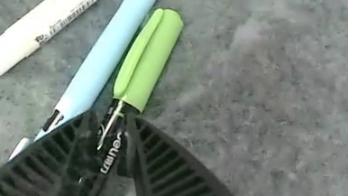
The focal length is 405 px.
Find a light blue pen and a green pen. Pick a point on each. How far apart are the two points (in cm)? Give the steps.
Light blue pen: pixel (108, 48), depth ≈ 15.2 cm
Green pen: pixel (144, 62), depth ≈ 15.0 cm
Difference across the image ≈ 1.4 cm
Depth difference = 15.2 − 15.0 = 0.2 cm
Total distance = √(difference across the image² + depth difference²) = √(1.4² + 0.2²) = 1.4 cm
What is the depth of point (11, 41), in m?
0.146
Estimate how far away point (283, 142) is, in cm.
16.2
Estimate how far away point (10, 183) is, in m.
0.096
